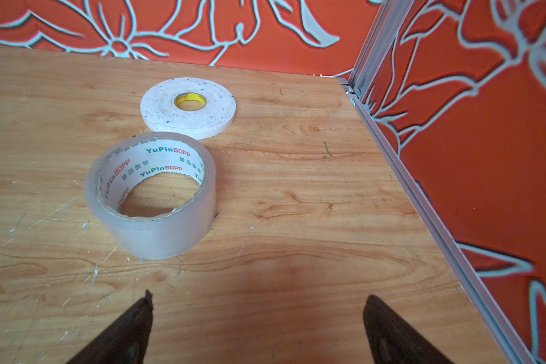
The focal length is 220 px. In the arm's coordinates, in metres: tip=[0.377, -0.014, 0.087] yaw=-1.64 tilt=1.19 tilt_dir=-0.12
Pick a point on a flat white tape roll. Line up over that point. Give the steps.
Flat white tape roll: at (156, 107)
Going straight down, the gripper lands at: (244, 339)
Gap right in the picture ≈ -0.131 m
Gap up in the picture ≈ 0.236 m
Picture right, in the arm's axes = (cos(yaw), sin(yaw)) = (cos(-1.64), sin(-1.64)) = (-0.069, -0.998)
Picture up, in the arm's axes = (-sin(yaw), cos(yaw)) = (0.998, -0.069)
Move = gap right * picture right + gap up * picture up = -0.131 * (-0.069, -0.998) + 0.236 * (0.998, -0.069) = (0.245, 0.114) m
Goal = tip + move = (0.377, -0.014) + (0.245, 0.114) = (0.622, 0.100) m
Length of the move = sqrt(0.245^2 + 0.114^2) = 0.270 m
Already lined up (within 0.02 m)? 0.270 >= 0.02, so no
